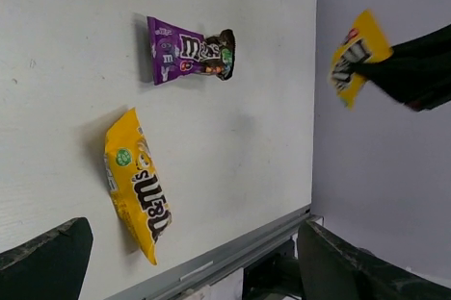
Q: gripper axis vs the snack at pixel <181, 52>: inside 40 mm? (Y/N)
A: N
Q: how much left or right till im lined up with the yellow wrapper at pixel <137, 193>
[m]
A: Left 0.058 m
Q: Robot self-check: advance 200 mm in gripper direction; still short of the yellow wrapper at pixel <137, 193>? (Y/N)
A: N
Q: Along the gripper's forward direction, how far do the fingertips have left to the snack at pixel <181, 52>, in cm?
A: 25.6 cm
